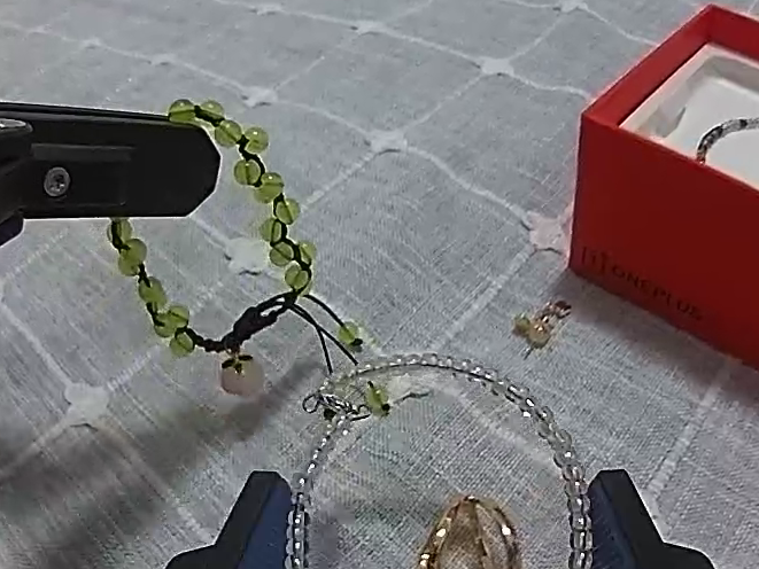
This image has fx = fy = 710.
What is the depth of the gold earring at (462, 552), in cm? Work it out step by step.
True span ≈ 2.2 cm
Edges: (420, 552), (520, 554)
Span in the image = √((520 − 420)² + (554 − 552)²) = 100 px
Depth = focal length × true span / span in the image = 710 × 2.2 / 100 = 15.6 cm
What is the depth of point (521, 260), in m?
0.222
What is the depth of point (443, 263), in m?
0.221
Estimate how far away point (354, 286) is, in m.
0.215
